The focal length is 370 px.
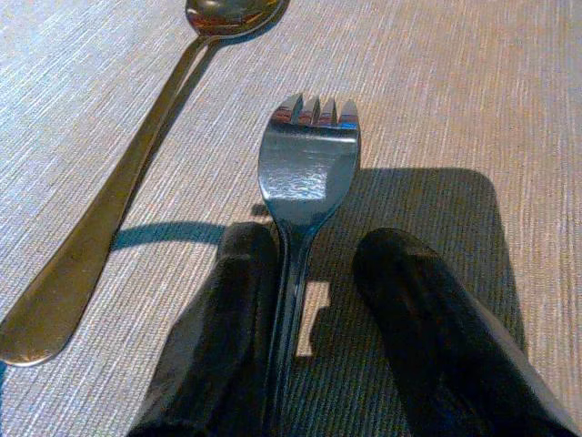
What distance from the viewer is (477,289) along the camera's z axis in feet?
0.333

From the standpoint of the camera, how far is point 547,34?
0.153m

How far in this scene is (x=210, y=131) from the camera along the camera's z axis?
0.132 meters

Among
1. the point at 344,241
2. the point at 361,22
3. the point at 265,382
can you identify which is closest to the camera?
the point at 265,382

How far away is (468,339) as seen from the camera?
0.203ft

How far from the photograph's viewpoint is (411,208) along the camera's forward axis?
0.379 ft

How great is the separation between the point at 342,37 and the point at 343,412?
0.141 metres

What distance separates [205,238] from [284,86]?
0.069 meters

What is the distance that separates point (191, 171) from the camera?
12.3 cm

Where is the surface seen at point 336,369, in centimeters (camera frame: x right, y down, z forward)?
(1.1, 3.8, 9.1)

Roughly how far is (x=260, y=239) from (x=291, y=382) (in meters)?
0.036

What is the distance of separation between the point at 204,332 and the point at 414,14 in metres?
0.163

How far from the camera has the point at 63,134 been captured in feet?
0.431

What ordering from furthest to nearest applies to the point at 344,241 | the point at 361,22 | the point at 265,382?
the point at 361,22 > the point at 344,241 > the point at 265,382

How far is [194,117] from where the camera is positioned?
0.135 metres

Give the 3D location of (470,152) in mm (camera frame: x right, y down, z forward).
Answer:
(62, -21, 126)

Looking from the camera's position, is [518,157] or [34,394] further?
[518,157]

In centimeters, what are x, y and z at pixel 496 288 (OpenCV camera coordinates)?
(5.7, 2.0, 10.2)

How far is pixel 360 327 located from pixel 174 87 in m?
0.108

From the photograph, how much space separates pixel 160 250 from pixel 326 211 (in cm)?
5.0

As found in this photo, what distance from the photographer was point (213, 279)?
7.9 cm

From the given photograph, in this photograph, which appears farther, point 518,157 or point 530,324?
point 518,157

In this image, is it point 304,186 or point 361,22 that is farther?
point 361,22
